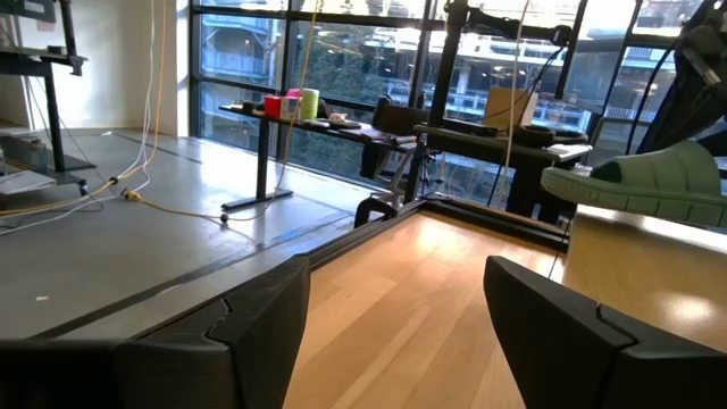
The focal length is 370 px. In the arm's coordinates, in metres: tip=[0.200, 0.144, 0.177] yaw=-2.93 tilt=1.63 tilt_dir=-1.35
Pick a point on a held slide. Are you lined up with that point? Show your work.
Held slide: at (648, 181)
Where the gripper would land, going straight down: below the picture
Gap right in the picture ≈ 0.280 m
Gap up in the picture ≈ 0.269 m
Picture right, in the arm's axes = (cos(yaw), sin(yaw)) = (cos(-2.93), sin(-2.93)) = (-0.978, -0.210)
Picture up, in the arm's axes = (-sin(yaw), cos(yaw)) = (0.210, -0.978)
Move = gap right * picture right + gap up * picture up = 0.280 * (-0.978, -0.210) + 0.269 * (0.210, -0.978) = (-0.217, -0.322) m
Goal = tip + move = (0.200, 0.144) + (-0.217, -0.322) = (-0.017, -0.178) m
Distance to move = sqrt((-0.217)^2 + (-0.322)^2) = 0.388 m
Lined up (within 0.02 m)? 0.388 >= 0.02, so no
